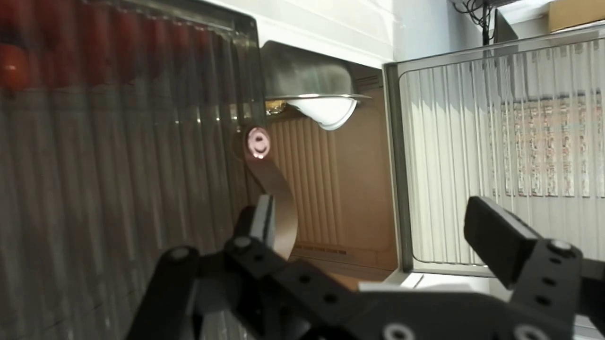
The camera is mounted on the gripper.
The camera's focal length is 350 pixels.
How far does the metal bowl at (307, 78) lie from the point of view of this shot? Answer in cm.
About 26 cm from the camera.
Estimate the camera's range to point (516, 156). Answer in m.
0.31 m from the camera.
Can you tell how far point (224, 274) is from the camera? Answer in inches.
4 in, roughly.
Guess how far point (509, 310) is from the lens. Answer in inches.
3 in, roughly.
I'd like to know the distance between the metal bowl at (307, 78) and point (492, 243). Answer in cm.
They're about 17 cm apart.
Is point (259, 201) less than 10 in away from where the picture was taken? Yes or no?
Yes
